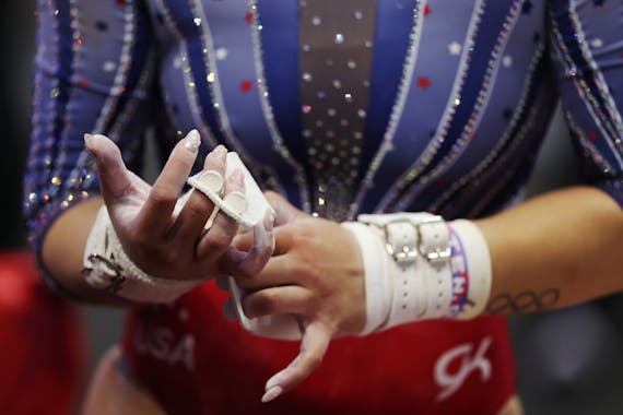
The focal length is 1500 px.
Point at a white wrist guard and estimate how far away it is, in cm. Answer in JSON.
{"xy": [421, 268], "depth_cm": 92.7}
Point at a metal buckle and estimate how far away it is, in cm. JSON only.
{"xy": [435, 250], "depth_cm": 92.9}
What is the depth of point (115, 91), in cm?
101.6
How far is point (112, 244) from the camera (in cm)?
89.1
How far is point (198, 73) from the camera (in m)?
0.991
